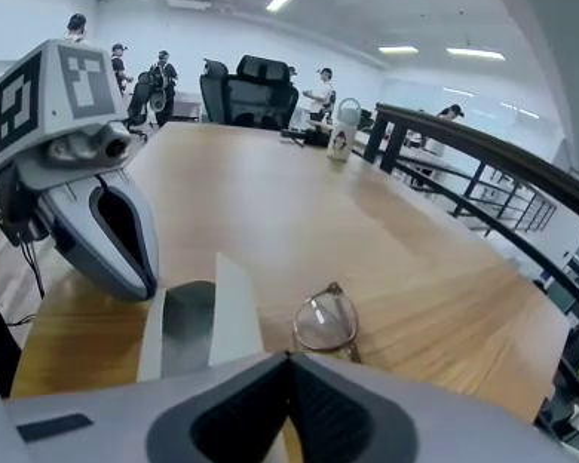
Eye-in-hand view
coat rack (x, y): not visible
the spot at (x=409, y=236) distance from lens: 15.2 inches
